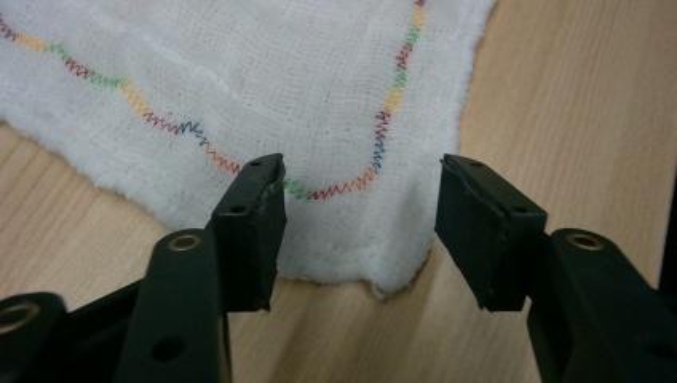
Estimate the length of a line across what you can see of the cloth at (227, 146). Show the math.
Actual span ≈ 14.1 cm
Edges: (47, 146), (455, 146)
Span in pixels = 455 - 47 = 408 px
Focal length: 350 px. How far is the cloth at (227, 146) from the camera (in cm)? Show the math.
Distance = focal length × actual span / span in pixels = 350 × 14.1 / 408 = 12.1 cm
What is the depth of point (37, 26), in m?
0.132
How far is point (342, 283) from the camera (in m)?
0.107
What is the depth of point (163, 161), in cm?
11.7
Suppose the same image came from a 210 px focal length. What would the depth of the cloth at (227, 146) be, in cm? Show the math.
Distance = focal length × actual span / span in pixels = 210 × 14.1 / 408 = 7.3 cm
